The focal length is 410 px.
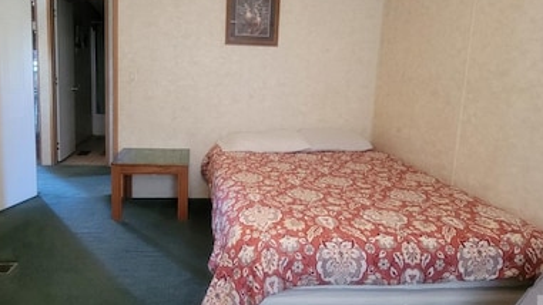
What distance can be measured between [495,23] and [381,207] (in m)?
1.33

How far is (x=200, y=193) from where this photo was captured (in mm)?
3772

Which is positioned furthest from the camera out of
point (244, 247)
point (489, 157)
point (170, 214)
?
point (170, 214)

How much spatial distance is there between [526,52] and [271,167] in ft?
5.43

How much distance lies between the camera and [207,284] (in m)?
2.45

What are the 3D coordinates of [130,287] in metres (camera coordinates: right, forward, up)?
(-0.82, 2.33, -0.77)

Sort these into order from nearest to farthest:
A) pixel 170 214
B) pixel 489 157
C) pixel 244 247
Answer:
pixel 244 247
pixel 489 157
pixel 170 214

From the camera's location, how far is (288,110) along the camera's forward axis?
3.75 m

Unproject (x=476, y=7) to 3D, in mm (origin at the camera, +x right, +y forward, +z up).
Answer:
(1291, 2681, 930)

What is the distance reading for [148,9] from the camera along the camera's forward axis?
3.32 m

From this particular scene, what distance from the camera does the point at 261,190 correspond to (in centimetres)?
243

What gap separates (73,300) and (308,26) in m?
2.81

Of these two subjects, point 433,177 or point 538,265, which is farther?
point 433,177

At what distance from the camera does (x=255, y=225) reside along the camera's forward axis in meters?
1.95

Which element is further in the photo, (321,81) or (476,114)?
(321,81)

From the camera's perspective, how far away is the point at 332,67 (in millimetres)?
3761

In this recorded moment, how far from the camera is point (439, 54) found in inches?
120

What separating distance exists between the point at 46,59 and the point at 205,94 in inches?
86.6

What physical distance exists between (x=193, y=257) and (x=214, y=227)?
361 mm

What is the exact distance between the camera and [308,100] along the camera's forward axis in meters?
3.77

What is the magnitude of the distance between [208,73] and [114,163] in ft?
3.71

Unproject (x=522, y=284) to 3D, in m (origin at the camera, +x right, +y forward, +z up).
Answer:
(1.19, 2.15, -0.62)

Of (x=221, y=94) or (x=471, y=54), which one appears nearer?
(x=471, y=54)
